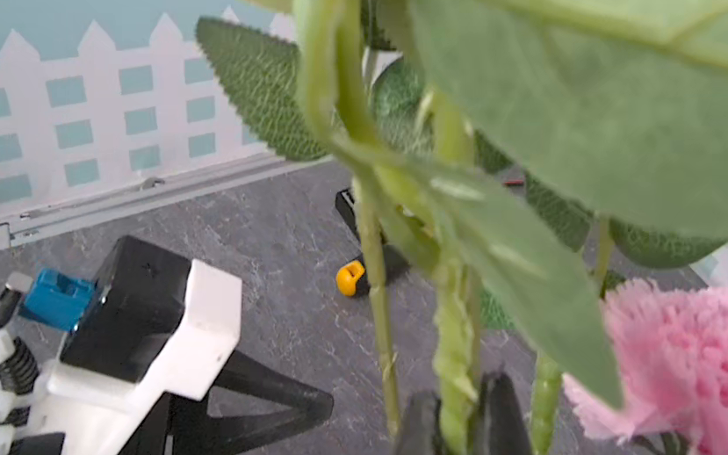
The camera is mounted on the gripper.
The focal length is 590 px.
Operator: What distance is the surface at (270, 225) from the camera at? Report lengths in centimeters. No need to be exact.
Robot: 63 cm.
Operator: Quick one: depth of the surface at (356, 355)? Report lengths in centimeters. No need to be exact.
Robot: 55 cm.
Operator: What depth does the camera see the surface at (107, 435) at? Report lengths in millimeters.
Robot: 224 mm.
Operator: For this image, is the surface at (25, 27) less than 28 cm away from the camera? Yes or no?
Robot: No.
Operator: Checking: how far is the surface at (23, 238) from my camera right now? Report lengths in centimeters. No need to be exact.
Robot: 61 cm.
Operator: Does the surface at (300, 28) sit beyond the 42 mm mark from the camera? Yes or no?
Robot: Yes.
